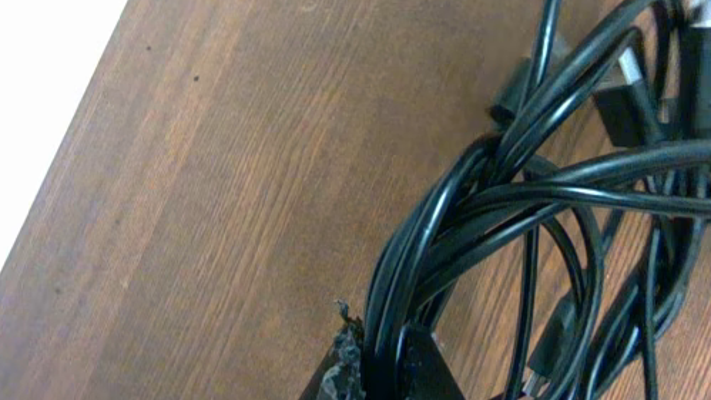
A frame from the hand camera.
(1) Please report the distance between the lens and the point at (315, 140). Tell me briefly.
Solution: I'd estimate 11.9in.
(2) From this vantage point, how far off is the point at (258, 23)? Tell me briefly.
Solution: About 13.6in from the camera.
(3) Does the gap between the lens and the point at (418, 222) exceed 2in? Write 1 for yes and 0 for no.
Solution: 1
(4) Which of the point at (57, 208) and the point at (238, 332) is the camera farther from? Tell me briefly.
Solution: Farther: the point at (57, 208)
